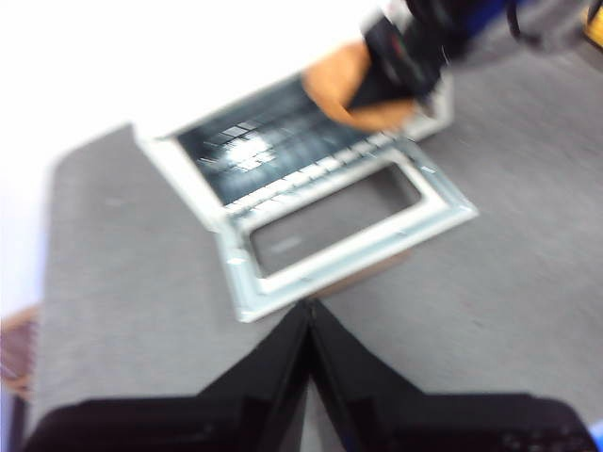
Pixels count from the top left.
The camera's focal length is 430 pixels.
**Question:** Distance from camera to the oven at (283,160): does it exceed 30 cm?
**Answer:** Yes.

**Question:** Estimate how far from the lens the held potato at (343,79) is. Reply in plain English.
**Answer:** About 42.4 cm from the camera.

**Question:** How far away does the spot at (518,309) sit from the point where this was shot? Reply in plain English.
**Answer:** The spot at (518,309) sits about 44.7 cm away.

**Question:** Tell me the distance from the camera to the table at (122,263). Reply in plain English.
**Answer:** Around 64.5 cm.

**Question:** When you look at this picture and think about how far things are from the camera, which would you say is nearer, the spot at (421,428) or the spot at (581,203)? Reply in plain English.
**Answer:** I'd say the spot at (421,428).

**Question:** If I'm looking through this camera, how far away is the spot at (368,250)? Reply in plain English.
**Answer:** The spot at (368,250) sits about 48.6 cm away.

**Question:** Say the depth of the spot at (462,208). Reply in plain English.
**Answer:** Somewhere near 48.1 cm.

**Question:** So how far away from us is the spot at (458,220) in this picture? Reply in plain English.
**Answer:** About 48.1 cm.

